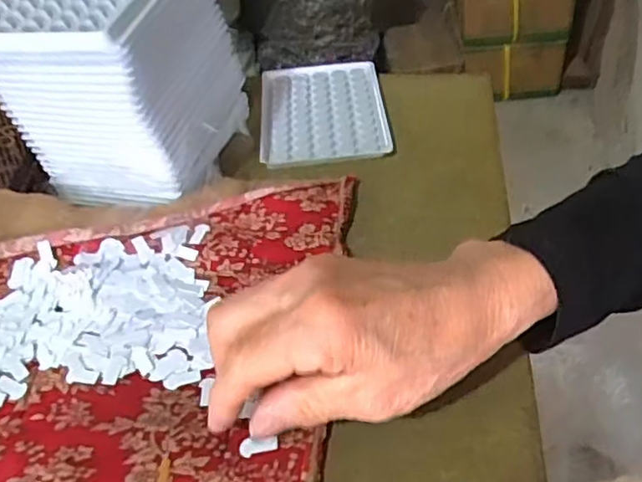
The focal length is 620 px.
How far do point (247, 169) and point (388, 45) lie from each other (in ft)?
4.535

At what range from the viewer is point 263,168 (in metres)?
0.440

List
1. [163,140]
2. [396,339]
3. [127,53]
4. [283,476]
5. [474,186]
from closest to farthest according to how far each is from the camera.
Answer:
[396,339], [283,476], [127,53], [163,140], [474,186]

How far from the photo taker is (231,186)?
0.418 metres

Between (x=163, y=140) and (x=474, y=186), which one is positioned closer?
(x=163, y=140)

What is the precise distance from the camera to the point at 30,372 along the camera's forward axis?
33.1 cm

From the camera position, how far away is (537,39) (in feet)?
5.744

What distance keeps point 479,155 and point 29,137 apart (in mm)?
291

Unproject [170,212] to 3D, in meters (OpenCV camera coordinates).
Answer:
(-0.093, -0.018, 0.393)

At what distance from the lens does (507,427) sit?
28.9 centimetres

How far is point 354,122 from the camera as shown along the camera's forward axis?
0.477 metres

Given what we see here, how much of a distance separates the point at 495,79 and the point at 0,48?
1.706 metres

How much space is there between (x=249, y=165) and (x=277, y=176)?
0.072 feet

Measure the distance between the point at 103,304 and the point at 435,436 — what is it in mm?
191

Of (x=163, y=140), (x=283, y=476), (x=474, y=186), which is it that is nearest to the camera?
(x=283, y=476)

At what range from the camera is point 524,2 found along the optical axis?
1644 mm

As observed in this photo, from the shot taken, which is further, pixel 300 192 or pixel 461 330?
pixel 300 192

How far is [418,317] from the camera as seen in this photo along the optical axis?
0.245 metres

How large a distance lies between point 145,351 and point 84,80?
15.2cm

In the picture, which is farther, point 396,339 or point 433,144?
point 433,144

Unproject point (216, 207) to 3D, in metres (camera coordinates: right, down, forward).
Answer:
(-0.065, -0.021, 0.393)

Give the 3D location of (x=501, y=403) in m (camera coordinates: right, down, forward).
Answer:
(0.087, 0.078, 0.297)

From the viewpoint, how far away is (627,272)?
294mm
